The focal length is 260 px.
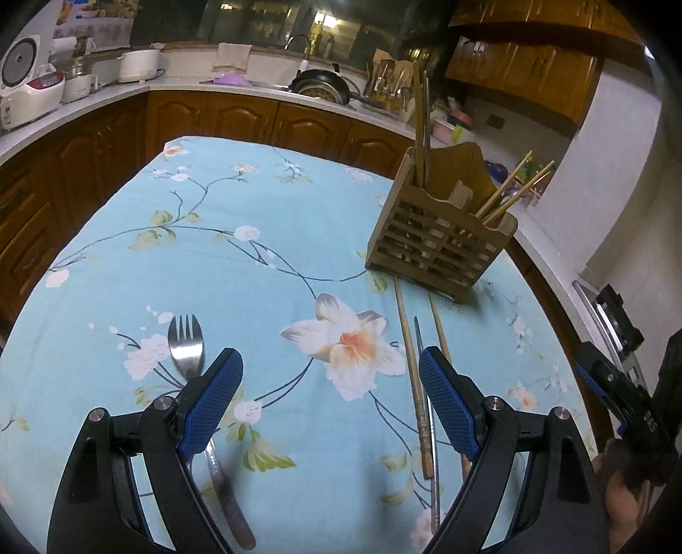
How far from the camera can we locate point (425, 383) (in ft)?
0.346

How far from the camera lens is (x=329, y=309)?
25.1cm

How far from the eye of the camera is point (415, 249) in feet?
0.946

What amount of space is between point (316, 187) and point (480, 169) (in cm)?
26.3

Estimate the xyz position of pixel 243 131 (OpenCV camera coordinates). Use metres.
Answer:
(-0.405, -0.713, 1.074)

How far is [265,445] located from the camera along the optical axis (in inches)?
5.81

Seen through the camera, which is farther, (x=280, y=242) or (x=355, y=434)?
(x=280, y=242)

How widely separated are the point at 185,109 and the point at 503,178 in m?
1.661

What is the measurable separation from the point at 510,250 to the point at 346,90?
1099mm

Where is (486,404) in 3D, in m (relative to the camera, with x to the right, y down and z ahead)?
(0.051, 0.040, 0.067)

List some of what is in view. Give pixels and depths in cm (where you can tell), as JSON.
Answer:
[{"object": "rice cooker", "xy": [29, 85]}, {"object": "floral blue tablecloth", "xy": [256, 255], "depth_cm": 27.1}, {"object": "white counter", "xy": [106, 90]}, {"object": "steel fork", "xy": [186, 345], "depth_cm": 17.7}, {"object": "wooden utensil holder", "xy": [438, 238], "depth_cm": 27.1}]

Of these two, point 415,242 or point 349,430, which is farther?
point 415,242

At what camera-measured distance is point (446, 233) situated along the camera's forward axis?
0.265m

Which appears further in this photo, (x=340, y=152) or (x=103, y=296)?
(x=340, y=152)

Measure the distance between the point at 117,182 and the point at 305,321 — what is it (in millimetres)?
1273

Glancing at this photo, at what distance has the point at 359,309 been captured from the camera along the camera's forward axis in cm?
26.2

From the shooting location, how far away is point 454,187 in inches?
11.03

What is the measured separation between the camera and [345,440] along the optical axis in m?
0.166
